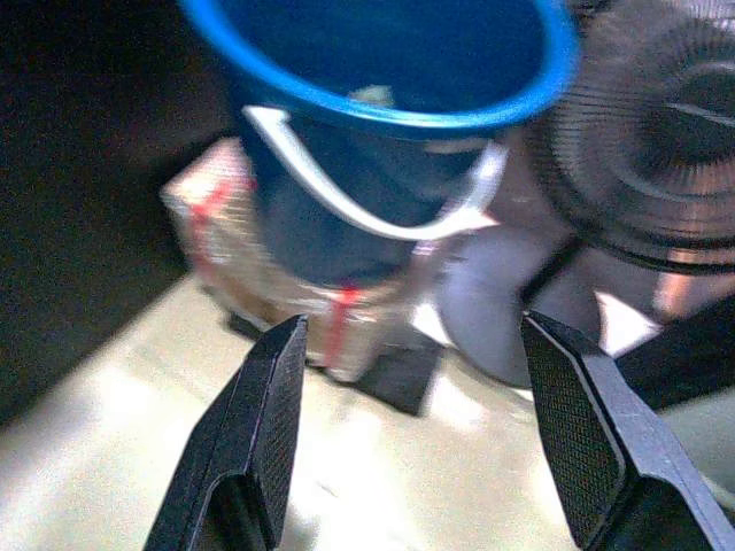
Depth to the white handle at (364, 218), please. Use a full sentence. The depth at the white handle at (364, 218) is 369mm.
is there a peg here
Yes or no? no
